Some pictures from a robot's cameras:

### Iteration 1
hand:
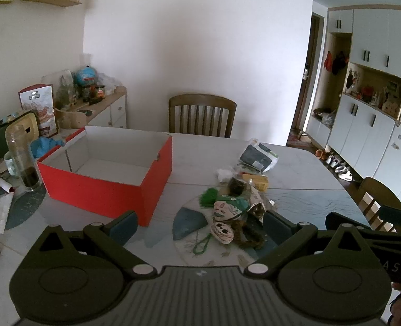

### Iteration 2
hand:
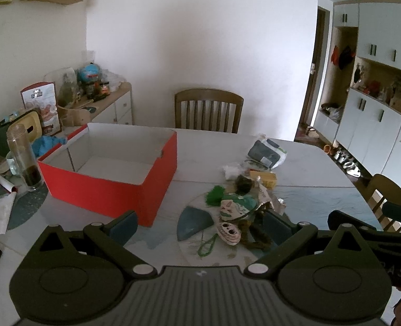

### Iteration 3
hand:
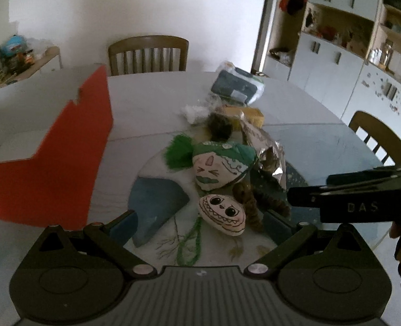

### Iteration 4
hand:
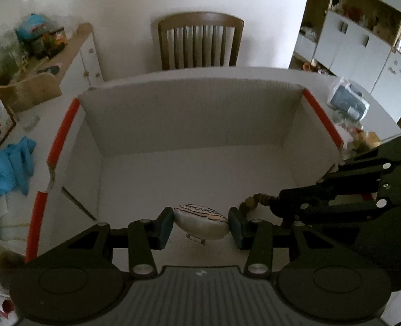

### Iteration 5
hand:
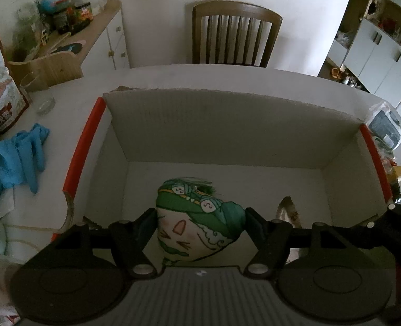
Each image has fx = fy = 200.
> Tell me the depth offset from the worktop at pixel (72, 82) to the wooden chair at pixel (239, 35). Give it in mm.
491
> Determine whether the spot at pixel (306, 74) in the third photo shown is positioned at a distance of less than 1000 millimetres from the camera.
No.
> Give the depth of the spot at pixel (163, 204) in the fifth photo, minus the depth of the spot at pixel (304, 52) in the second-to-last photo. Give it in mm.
-2038
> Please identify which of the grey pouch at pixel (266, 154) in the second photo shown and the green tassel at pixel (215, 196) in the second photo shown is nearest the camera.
green tassel
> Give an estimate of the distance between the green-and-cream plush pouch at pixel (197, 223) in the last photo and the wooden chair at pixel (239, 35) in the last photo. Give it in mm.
987
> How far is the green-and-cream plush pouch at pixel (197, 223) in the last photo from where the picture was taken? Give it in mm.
128
